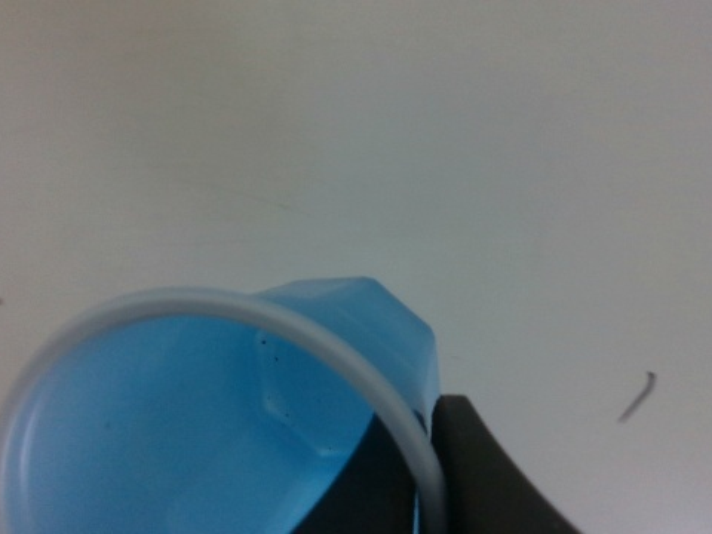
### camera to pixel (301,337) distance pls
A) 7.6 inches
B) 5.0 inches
A

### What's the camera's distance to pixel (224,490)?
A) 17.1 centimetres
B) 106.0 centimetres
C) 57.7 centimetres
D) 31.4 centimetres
A

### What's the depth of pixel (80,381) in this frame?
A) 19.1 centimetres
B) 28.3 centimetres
A

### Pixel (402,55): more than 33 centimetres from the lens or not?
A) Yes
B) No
B

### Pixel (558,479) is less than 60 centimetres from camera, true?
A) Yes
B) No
A

